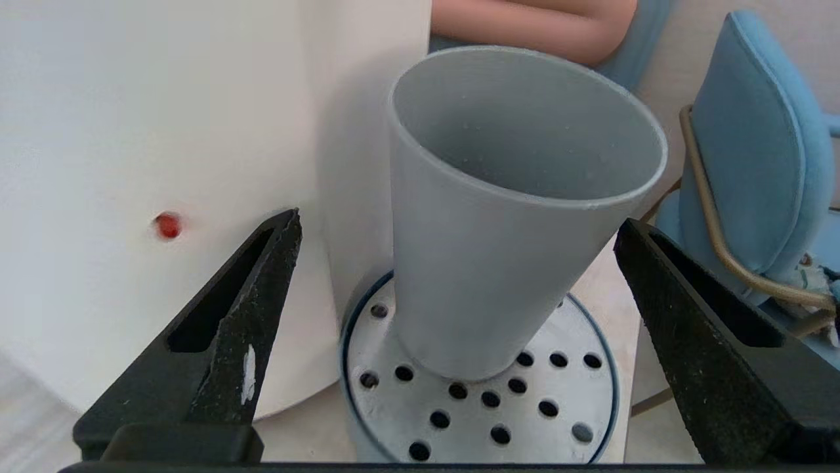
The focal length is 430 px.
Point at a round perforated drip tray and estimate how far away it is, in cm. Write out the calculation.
Position in the image: (529, 416)
Edge pixels: (342, 365), (615, 391)
Apparent span = sqrt((615 - 342)**2 + (391 - 365)**2) = 274 px
Physical span ~ 12.1 cm
Depth = focal length * physical span / apparent span = 430 * 12.1 / 274 = 19.0 cm
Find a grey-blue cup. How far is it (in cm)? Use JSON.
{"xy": [529, 146], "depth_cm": 16.2}
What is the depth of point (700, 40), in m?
0.91
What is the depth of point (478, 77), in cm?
14.6
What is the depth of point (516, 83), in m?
0.15
